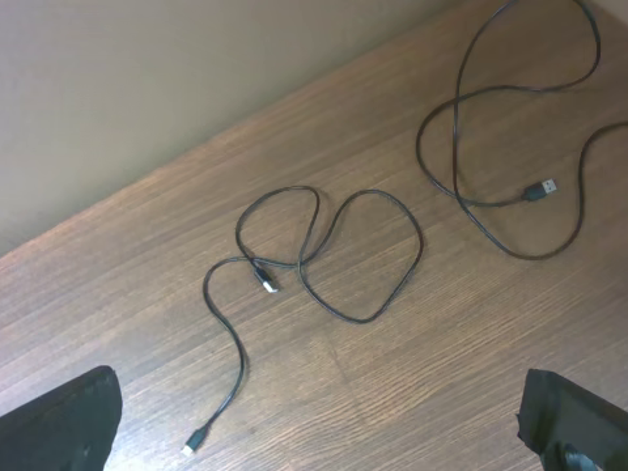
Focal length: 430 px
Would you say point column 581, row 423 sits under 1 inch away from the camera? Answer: no
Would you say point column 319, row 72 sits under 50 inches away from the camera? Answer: yes
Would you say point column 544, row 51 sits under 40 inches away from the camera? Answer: yes
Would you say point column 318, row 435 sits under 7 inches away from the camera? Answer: no
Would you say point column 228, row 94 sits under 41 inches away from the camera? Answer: yes
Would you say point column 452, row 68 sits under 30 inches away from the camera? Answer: yes
